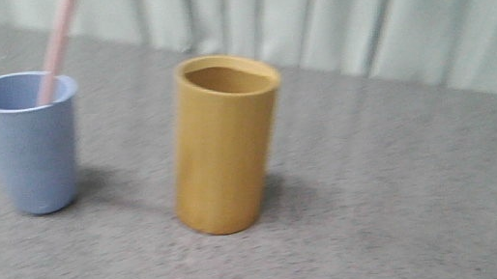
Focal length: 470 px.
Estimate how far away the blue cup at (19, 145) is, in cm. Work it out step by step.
Actual size ≈ 11.8 cm
Edge pixels: (19, 209), (20, 72)
Size in the image = sqrt((20 - 19)^2 + (209 - 72)^2) = 137 px
Distance = focal length * actual size / size in the image = 470 * 11.8 / 137 = 40.5 cm
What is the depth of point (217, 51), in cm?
77.5
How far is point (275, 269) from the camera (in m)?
0.384
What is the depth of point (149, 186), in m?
0.471
